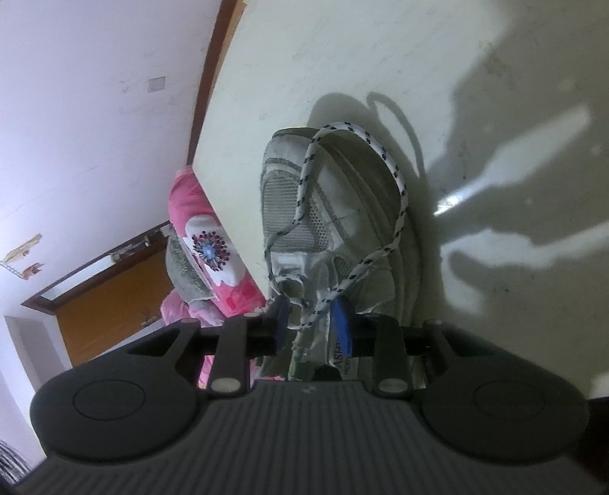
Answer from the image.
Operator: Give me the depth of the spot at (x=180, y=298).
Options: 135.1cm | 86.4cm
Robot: 135.1cm
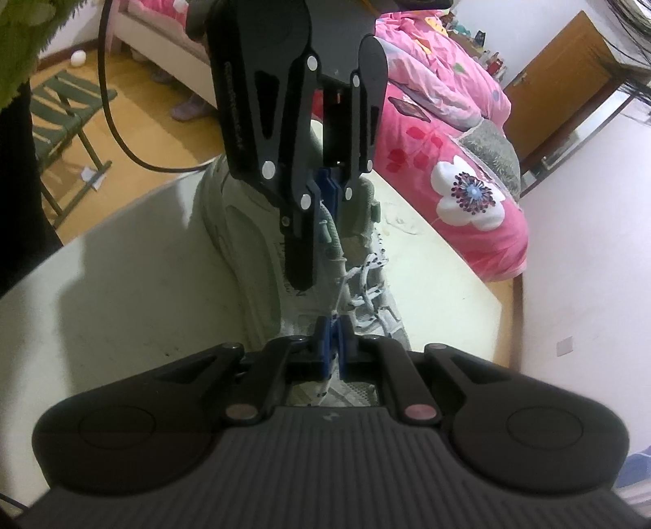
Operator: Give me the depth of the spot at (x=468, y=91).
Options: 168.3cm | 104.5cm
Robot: 104.5cm
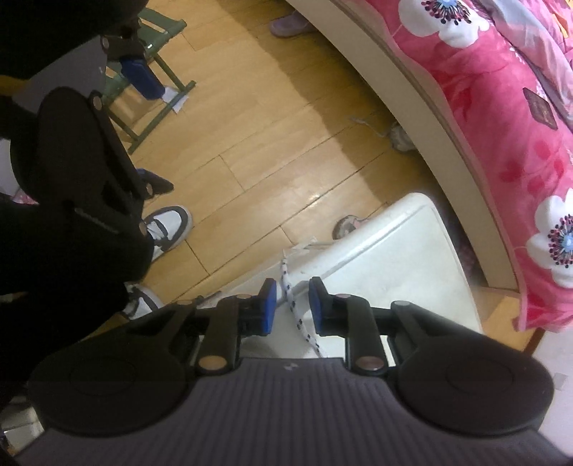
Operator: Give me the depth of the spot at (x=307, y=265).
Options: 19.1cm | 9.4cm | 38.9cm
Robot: 19.1cm
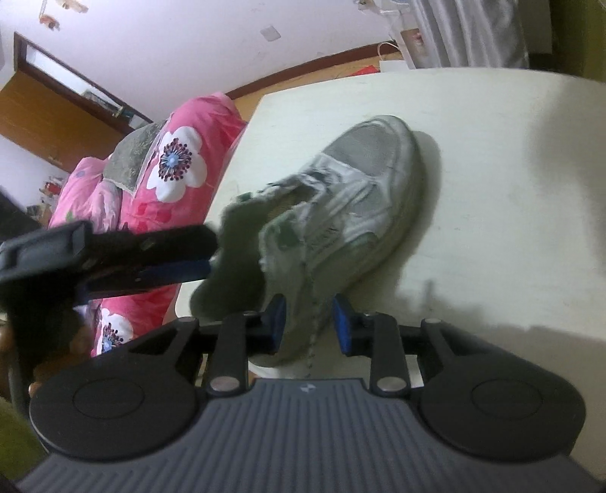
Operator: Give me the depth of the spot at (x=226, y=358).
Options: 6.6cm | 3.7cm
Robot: 6.6cm
